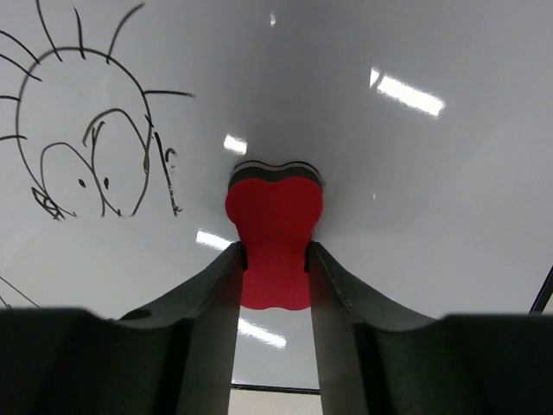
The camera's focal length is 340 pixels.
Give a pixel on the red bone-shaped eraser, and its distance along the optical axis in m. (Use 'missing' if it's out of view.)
x=275, y=207, 0.136 meters
